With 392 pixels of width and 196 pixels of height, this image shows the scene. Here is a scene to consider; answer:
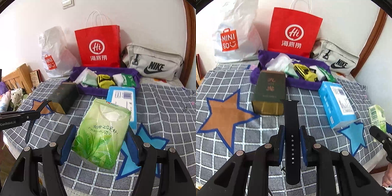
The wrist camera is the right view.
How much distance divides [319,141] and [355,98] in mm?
335

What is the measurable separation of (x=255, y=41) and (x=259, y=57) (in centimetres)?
8.0

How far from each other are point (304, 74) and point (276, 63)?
122mm

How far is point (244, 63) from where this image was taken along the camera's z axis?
35.9 centimetres

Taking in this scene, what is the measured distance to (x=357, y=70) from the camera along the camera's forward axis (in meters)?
0.67

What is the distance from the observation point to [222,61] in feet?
1.07

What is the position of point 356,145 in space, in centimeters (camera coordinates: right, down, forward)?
(22.2, 16.2, 23.7)

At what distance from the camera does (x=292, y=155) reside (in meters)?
0.10

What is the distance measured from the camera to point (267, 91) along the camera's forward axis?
213 mm

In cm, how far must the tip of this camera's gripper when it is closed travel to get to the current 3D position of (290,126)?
0.7

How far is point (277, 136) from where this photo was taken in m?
0.09

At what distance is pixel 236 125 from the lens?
19.4 cm

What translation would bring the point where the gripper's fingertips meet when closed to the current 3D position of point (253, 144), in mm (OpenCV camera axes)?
(-91, 62, 52)

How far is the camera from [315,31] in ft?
1.17

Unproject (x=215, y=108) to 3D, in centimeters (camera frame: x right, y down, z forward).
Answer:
(-23.0, 2.6, 20.0)

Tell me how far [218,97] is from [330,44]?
1.853 ft

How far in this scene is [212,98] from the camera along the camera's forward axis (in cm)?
21.4

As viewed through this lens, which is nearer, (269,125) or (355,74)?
(269,125)

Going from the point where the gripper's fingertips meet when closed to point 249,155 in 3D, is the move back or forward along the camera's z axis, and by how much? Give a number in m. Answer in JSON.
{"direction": "back", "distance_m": 0.062}

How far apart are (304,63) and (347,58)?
0.29 meters

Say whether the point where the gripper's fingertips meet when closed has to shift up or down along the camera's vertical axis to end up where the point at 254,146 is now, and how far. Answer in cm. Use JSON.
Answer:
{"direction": "down", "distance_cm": 6.5}

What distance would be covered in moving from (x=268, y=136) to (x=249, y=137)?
4.8cm

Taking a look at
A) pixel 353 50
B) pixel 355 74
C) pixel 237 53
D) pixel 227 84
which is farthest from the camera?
pixel 355 74

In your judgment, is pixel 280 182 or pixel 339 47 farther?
pixel 339 47

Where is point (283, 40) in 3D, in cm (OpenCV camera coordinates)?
(-4.8, -27.5, 38.3)

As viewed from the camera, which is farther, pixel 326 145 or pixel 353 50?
pixel 353 50

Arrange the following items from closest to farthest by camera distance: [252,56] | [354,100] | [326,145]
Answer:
[326,145] < [252,56] < [354,100]
